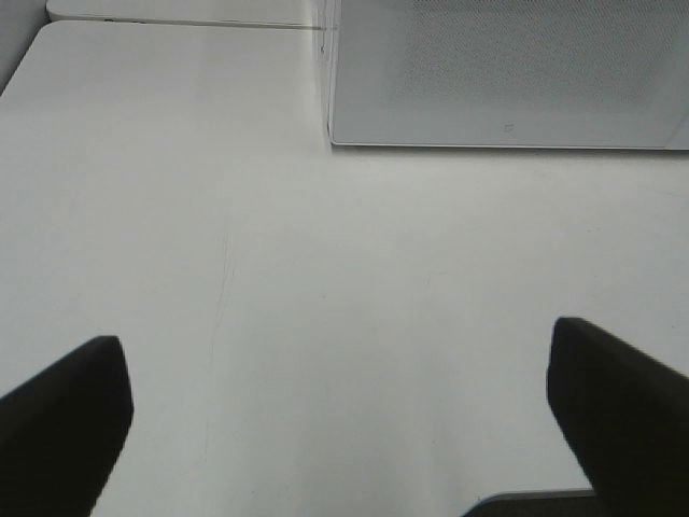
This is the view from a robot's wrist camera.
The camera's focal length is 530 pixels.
[request] Pick the farther one: the microwave at 506,74 or point 599,480.
[reply] microwave at 506,74
[request] Depth to point 122,139, please. I need it in cm. Digits only.
[reply] 54.2
[request] Quick one: depth of point 407,166 (cm)? Digits only.
[reply] 53.9
[request] distance camera point 110,238
I need it in cm. Digits only.
[reply] 45.7
[request] Find the real distance, not the image one, between the microwave at 506,74 and point 474,491. I need it in cm. Digits only.
[reply] 34.6
[request] Figure out whether point 43,152 or point 474,491 is nearer the camera.
[reply] point 474,491
[request] How long would a straight line from point 599,480 to point 43,152 be (cm)? Digits only.
[reply] 55.5
[request] Quick sanity check: point 546,410 more than 20 cm out from the camera? Answer yes or no.
[reply] Yes
